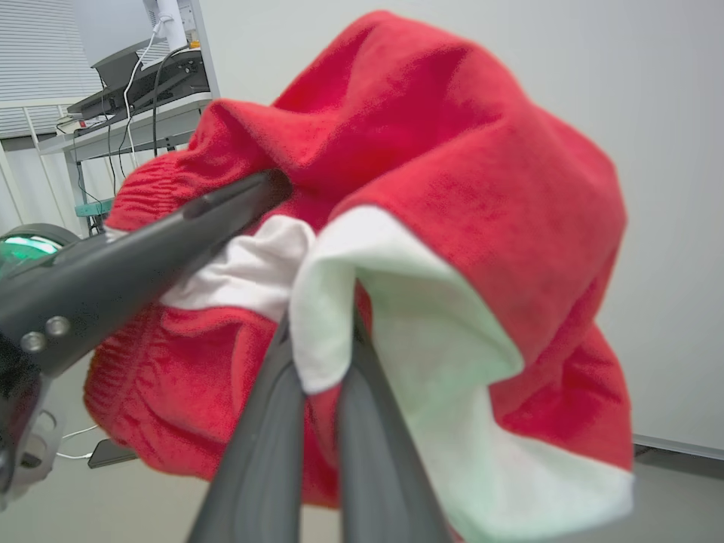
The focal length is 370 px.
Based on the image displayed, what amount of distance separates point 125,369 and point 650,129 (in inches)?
24.35

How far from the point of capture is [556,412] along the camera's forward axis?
111mm

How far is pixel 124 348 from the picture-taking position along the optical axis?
3.97 inches

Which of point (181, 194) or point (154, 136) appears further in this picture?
point (154, 136)

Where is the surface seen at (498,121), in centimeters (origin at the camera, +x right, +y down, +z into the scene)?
(2.6, -2.8, 7.2)

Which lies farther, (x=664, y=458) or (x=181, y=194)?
(x=664, y=458)

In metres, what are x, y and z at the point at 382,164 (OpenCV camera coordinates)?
(0.005, -0.026, 0.090)

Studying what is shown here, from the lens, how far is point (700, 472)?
65.1cm

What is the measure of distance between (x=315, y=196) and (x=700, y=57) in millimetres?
579

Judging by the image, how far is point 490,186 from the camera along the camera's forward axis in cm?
7.2

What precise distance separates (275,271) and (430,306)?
42 mm

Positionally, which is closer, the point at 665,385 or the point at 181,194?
the point at 181,194

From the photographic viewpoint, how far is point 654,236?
532mm

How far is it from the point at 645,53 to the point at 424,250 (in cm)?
57.7

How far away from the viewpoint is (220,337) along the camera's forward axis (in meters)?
0.099

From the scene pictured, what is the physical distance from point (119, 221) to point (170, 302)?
0.027 meters

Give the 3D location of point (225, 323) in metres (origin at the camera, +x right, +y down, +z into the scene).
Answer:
(-0.036, 0.014, 0.095)

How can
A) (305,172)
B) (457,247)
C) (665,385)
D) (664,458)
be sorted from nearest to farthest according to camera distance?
(457,247) < (305,172) < (665,385) < (664,458)

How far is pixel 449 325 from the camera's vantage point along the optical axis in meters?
0.081

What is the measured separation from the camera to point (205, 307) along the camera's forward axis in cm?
9.6

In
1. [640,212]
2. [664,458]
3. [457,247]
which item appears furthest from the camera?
[664,458]

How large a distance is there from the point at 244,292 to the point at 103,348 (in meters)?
0.049

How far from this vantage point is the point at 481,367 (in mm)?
82
